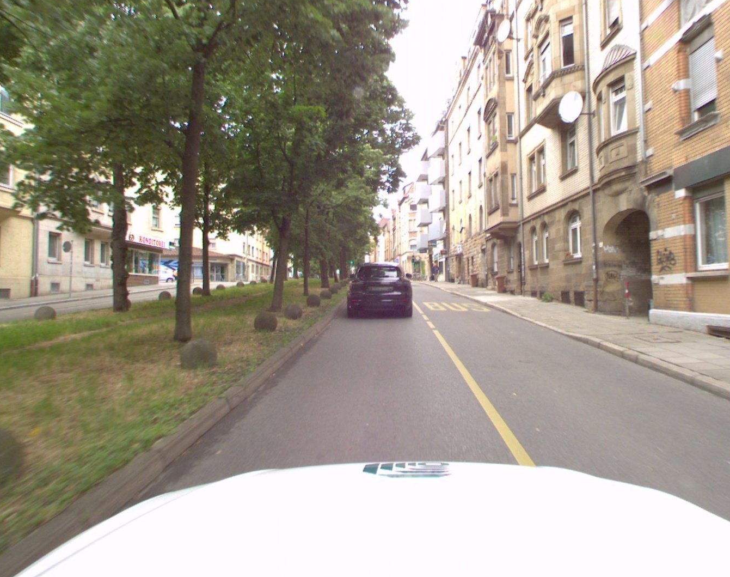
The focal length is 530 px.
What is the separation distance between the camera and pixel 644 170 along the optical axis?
13.0m

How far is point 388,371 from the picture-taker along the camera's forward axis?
25.6 ft

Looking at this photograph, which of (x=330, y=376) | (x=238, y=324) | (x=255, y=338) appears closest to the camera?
(x=330, y=376)

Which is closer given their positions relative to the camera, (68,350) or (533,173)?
(68,350)

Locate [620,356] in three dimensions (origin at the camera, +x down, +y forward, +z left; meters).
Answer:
(1.17, 9.04, -4.52)

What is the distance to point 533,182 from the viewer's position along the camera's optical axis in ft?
76.3

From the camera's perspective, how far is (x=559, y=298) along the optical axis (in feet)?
64.0

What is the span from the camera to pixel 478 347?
388 inches

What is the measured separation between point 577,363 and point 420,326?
542 centimetres

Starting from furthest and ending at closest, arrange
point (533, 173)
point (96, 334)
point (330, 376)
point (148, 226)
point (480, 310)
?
1. point (148, 226)
2. point (533, 173)
3. point (480, 310)
4. point (96, 334)
5. point (330, 376)

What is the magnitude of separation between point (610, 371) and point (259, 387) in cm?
496

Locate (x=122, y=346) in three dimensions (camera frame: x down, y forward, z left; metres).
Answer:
(0.90, 8.93, 3.90)

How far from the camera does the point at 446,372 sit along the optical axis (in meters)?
7.51

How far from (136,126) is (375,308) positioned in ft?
26.8

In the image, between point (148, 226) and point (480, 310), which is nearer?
point (480, 310)

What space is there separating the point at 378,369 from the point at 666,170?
8.57 metres

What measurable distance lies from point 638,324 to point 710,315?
219 centimetres

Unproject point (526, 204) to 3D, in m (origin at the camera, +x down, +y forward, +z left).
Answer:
(-3.86, 23.80, -7.56)

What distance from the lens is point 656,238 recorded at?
12.5m

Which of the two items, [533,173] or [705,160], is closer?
[705,160]

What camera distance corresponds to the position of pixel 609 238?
1568cm

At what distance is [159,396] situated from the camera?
18.5ft

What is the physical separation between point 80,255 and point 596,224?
29.8 m
